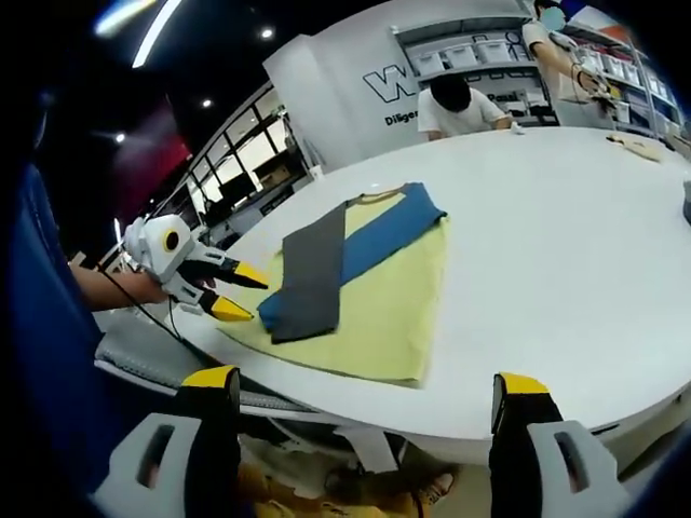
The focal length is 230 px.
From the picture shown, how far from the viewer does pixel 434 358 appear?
0.536 ft

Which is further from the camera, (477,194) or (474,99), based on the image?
(474,99)

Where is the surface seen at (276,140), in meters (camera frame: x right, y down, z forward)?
(-1.546, -2.447, 3.721)

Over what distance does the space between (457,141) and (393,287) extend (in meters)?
0.906

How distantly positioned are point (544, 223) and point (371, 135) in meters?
2.976

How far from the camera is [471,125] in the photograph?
3.381 feet

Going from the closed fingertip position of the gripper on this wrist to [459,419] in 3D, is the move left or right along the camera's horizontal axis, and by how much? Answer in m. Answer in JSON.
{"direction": "right", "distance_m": 0.057}

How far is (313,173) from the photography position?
124.4 cm

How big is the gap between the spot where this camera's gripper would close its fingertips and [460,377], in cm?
7.0

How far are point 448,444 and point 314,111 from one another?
3.288 m

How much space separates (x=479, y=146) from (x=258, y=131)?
4468 mm

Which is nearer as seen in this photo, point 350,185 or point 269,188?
point 350,185

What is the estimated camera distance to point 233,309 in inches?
9.54

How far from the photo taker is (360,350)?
7.93 inches

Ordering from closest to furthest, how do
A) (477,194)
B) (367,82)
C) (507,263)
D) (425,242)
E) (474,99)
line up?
(507,263), (425,242), (477,194), (474,99), (367,82)

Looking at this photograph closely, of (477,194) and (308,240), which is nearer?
(477,194)

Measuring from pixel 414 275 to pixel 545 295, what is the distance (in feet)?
0.487

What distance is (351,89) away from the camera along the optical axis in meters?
2.301

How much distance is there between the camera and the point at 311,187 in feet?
3.841

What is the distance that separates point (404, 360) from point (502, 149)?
0.712 metres

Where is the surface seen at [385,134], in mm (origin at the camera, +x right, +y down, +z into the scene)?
(383, -1755, 2624)

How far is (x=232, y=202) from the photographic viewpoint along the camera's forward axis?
2.865 meters

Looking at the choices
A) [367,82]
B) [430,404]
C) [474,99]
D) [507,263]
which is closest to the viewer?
[430,404]

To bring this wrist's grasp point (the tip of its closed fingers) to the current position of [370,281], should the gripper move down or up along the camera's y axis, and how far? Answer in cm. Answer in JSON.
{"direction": "up", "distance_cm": 3.8}

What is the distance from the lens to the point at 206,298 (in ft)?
0.781

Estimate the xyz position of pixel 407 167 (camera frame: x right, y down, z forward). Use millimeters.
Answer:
(171, -337, 707)

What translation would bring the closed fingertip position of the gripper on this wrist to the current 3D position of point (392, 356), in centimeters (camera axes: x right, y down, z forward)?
(1.9, 2.1, 5.4)
